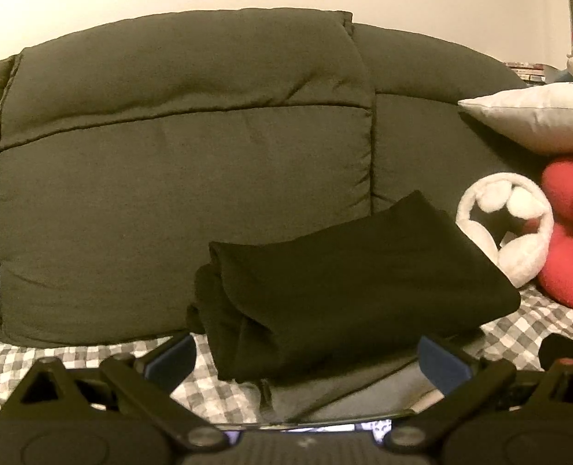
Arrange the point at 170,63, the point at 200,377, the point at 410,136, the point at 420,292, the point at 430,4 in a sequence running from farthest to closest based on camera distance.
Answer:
the point at 430,4
the point at 410,136
the point at 170,63
the point at 200,377
the point at 420,292

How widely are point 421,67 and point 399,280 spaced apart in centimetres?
47.8

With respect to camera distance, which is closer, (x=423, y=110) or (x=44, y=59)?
(x=44, y=59)

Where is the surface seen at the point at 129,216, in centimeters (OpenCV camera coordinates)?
(-18.7, -2.1, 38.1)

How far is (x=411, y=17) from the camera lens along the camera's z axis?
65.0 cm

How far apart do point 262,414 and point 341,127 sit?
0.38 m

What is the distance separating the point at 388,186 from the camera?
499 millimetres

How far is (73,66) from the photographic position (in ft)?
1.26

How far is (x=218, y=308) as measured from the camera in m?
0.23

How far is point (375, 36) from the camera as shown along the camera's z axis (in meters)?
0.53

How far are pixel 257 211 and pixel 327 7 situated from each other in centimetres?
48.2

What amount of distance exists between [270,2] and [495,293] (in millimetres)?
620

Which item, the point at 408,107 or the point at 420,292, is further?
the point at 408,107

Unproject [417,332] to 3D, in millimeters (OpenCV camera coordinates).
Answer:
(87, 66, 212)

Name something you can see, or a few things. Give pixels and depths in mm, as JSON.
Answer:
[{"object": "dark olive quilted backrest cushion", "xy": [181, 169], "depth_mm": 401}, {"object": "folded black fabric garment", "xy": [347, 285], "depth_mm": 235}]

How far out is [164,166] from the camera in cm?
39.8

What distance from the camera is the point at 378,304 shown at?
0.21 metres

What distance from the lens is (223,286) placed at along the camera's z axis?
250 millimetres
